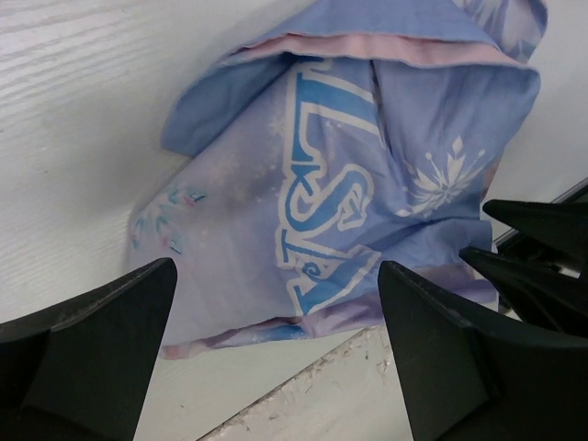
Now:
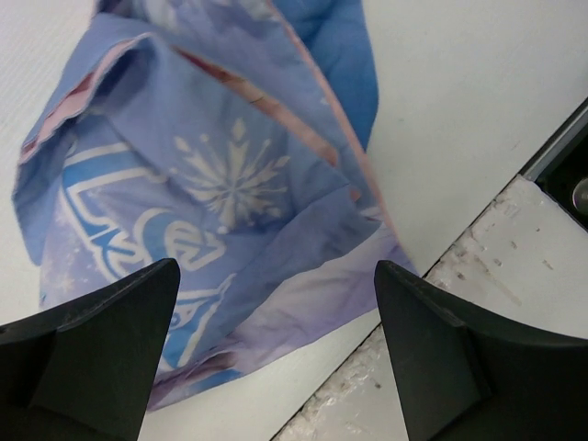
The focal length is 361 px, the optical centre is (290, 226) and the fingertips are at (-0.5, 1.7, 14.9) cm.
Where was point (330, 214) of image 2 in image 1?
[466, 235]
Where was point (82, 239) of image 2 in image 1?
[283, 158]
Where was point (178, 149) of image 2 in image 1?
[452, 146]
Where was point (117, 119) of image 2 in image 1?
[388, 75]
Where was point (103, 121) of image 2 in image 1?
[366, 64]
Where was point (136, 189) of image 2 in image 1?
[370, 145]
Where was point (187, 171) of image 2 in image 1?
[440, 163]
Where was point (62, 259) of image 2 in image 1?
[252, 168]
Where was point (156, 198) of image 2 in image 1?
[379, 162]
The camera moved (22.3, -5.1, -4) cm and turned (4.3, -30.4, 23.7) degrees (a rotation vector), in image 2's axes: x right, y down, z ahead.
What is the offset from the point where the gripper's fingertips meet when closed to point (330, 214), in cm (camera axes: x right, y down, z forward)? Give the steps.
In image 1: (466, 235)
Lens distortion: small
Corrected for the turn = (466, 235) rotated by (-4.3, 30.4, -23.7) degrees = (807, 105)
Shift in x = 807 - 330 = 477 px
Pixels from centre = 807 - 290 = 517 px
Depth = (focal length * move right - pixels from centre * move ahead) / shift = (361 * 22.3 - 517 * (-4)) / 477 = (8050.3 - (-2068)) / 477 = 10118.3 / 477 = 21.2 cm
Right of the camera = (x - centre x) * depth / focal length = (330 - 290) * 21.2 / 361 = 2.3 cm
Down from the camera = (y - centre y) * depth / focal length = (214 - 226) * 21.2 / 361 = -0.7 cm
From the fingertips = (right, down, depth) - fingertips = (2.3, -0.7, 21.2) - (-0.5, 1.7, 14.9) = (2.8, -2.4, 6.3) cm
Between the fingers? no
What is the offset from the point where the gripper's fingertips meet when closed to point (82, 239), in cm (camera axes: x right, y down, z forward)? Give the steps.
In image 1: (283, 158)
Lens distortion: small
Corrected for the turn = (283, 158) rotated by (-4.3, 30.4, -23.7) degrees = (459, 146)
Shift in x = 459 - 82 = 377 px
Pixels from centre = 459 - 290 = 169 px
Depth = (focal length * move right - pixels from centre * move ahead) / shift = (361 * 22.3 - 169 * (-4)) / 377 = (8050.3 - (-676)) / 377 = 8726.3 / 377 = 23.1 cm
Right of the camera = (x - centre x) * depth / focal length = (82 - 290) * 23.1 / 361 = -13.3 cm
Down from the camera = (y - centre y) * depth / focal length = (239 - 226) * 23.1 / 361 = 0.8 cm
From the fingertips = (right, down, depth) - fingertips = (-13.3, 0.8, 23.1) - (-0.5, 1.7, 14.9) = (-12.8, -0.9, 8.2) cm
Between the fingers? no
